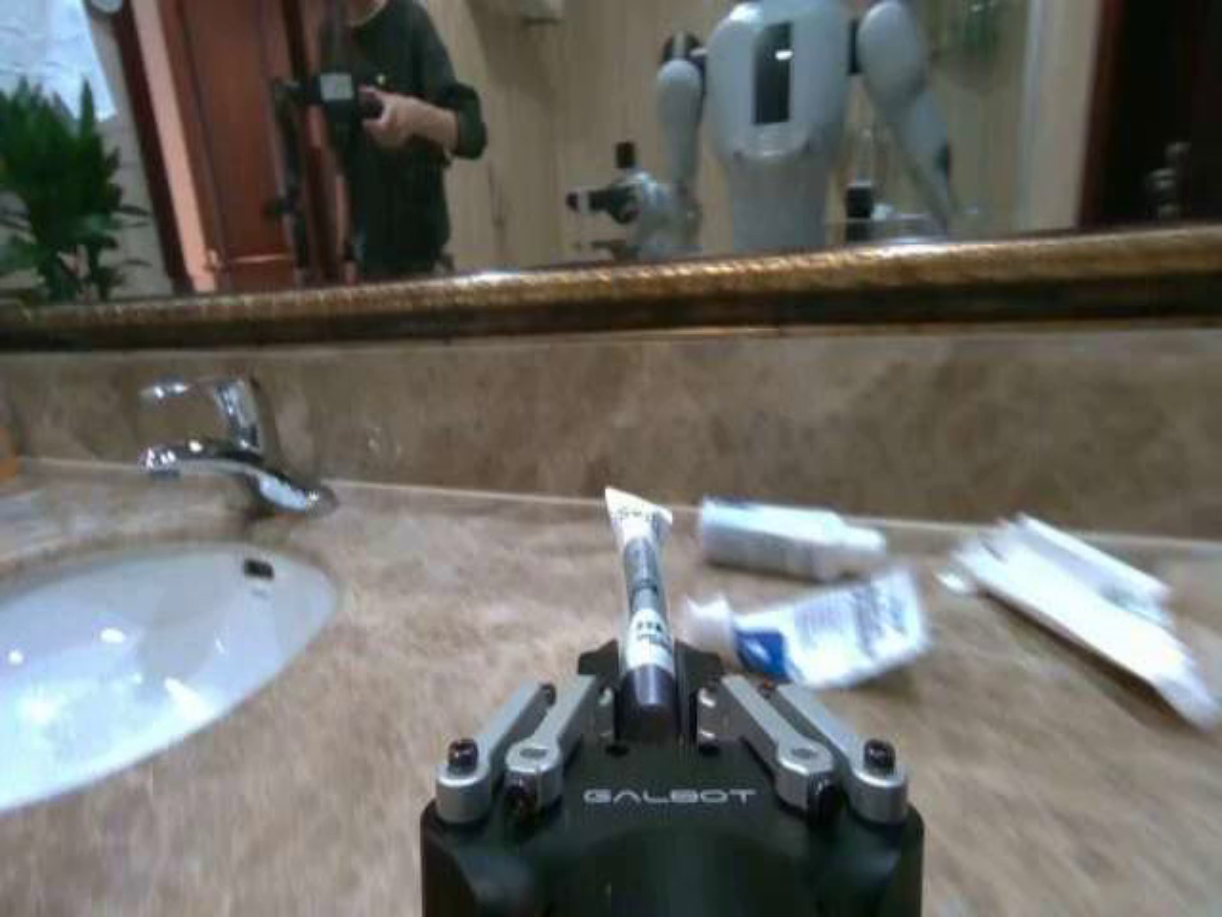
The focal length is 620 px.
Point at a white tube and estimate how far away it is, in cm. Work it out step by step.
Position in the image: (778, 539)
Edges: (700, 532), (884, 552)
Size in the image = √((884 - 700)² + (552 - 532)²) = 185 px
Real size ≈ 13.6 cm
Depth = focal length · real size / size in the image = 620 · 13.6 / 185 = 45.6 cm
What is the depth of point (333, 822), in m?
0.32
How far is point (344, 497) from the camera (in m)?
0.71
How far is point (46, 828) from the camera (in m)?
0.33
